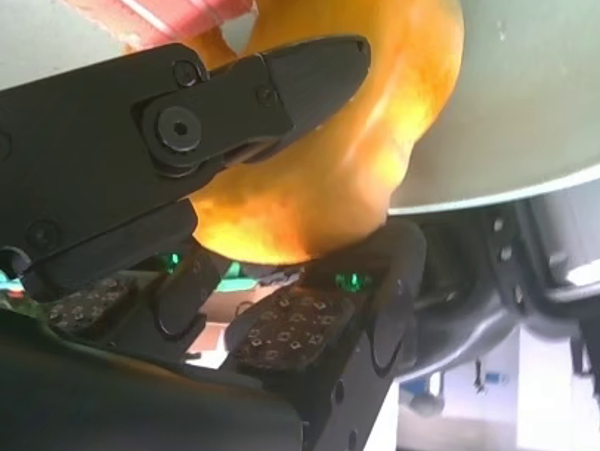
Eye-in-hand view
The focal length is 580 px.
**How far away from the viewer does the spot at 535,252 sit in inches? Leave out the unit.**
7.9

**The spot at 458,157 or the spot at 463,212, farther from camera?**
spot at 463,212

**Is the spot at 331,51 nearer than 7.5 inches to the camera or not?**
Yep

